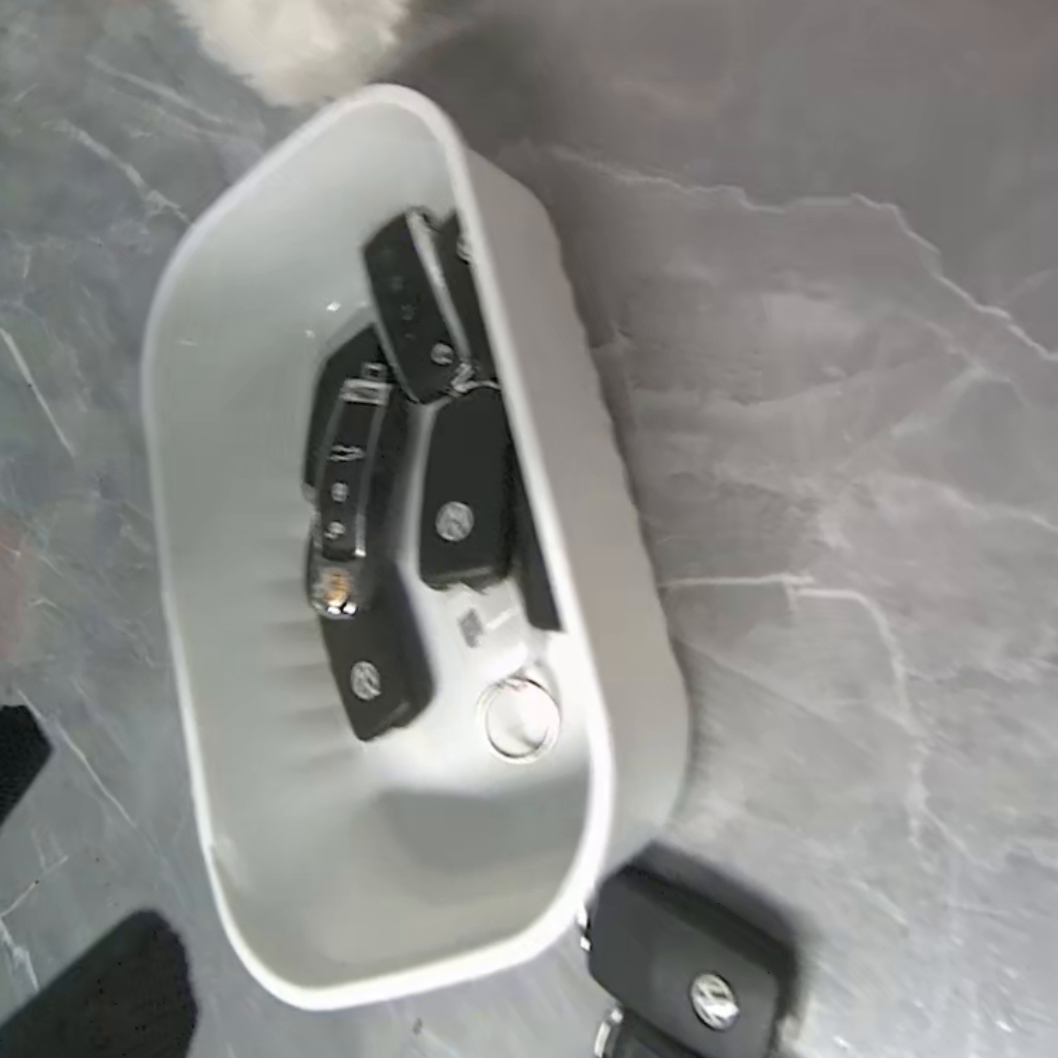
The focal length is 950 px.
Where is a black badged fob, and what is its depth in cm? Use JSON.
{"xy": [462, 536], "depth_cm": 30.6}
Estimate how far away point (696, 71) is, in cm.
31.0
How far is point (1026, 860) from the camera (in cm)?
23.4
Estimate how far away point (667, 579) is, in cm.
29.5
